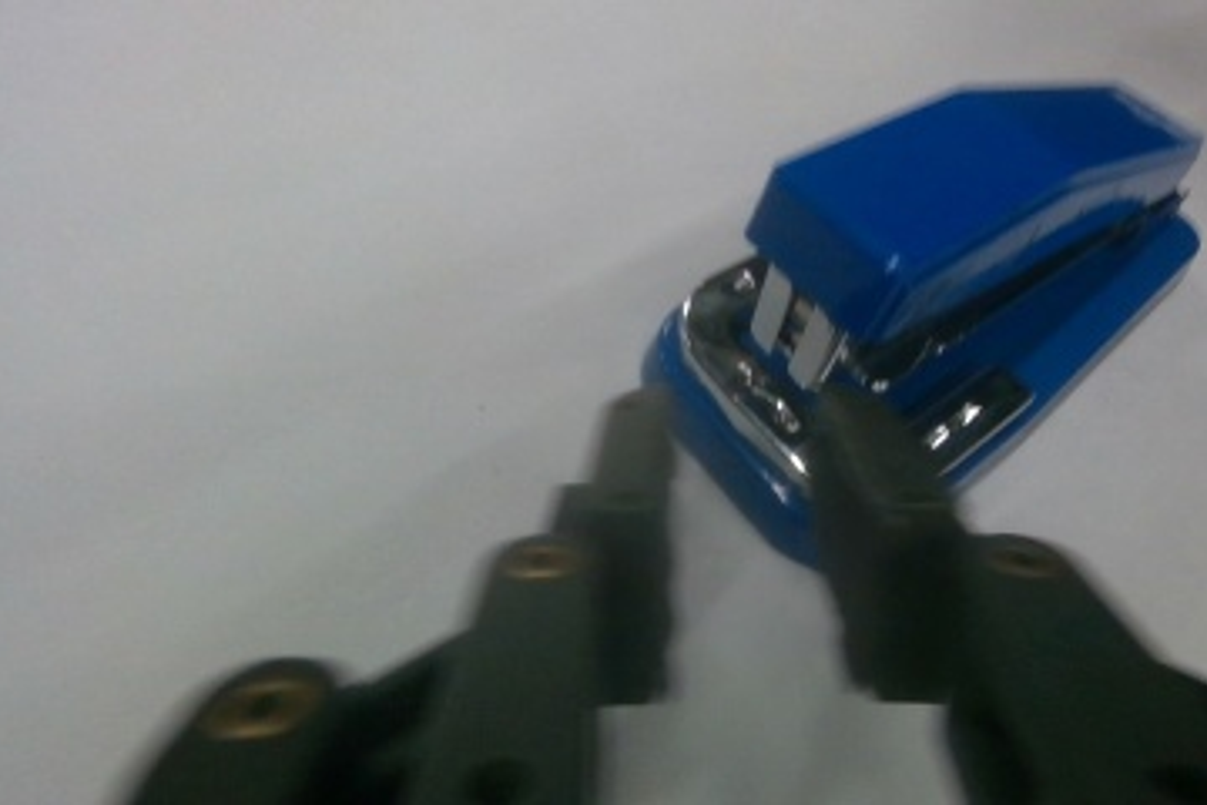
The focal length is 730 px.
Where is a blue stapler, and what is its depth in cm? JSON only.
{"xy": [973, 239], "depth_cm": 9.2}
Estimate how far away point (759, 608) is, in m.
0.116
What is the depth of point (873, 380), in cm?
9.6
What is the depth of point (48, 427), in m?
0.117
